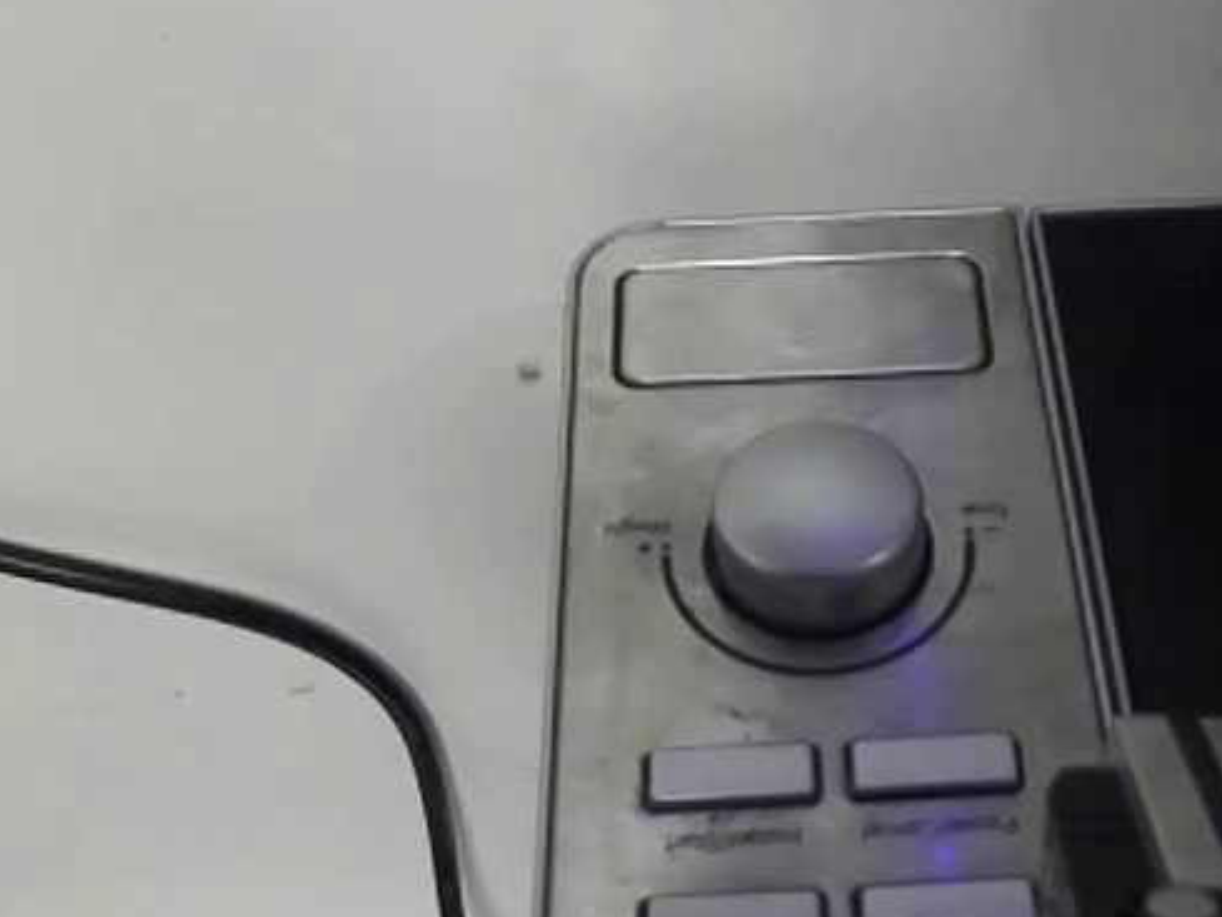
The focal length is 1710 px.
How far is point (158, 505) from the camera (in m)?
0.362
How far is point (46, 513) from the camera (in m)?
0.362
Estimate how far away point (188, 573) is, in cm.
38.1
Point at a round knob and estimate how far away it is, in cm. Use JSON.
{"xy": [813, 510], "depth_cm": 23.9}
